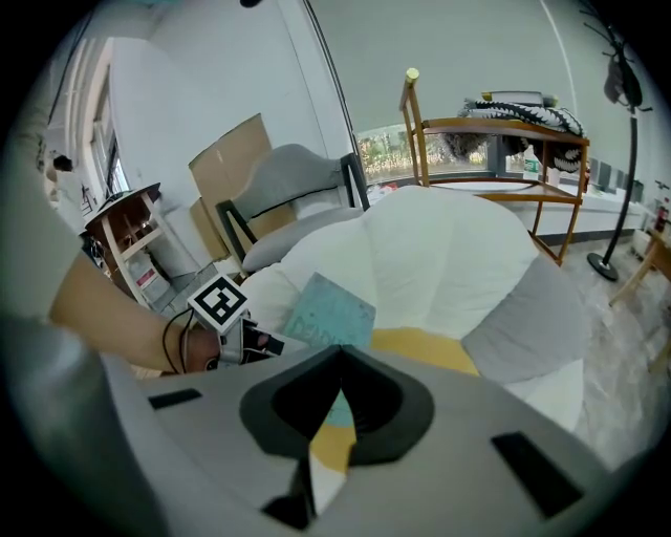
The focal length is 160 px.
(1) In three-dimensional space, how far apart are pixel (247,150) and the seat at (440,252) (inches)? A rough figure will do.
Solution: 39
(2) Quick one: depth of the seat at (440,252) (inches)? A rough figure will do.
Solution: 14
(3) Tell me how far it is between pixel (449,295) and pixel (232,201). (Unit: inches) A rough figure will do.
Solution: 31
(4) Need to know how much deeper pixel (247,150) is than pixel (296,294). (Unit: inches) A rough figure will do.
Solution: 11
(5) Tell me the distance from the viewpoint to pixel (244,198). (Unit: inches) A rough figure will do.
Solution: 23
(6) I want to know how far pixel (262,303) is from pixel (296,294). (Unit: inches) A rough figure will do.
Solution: 3
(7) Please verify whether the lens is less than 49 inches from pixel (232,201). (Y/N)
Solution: Y
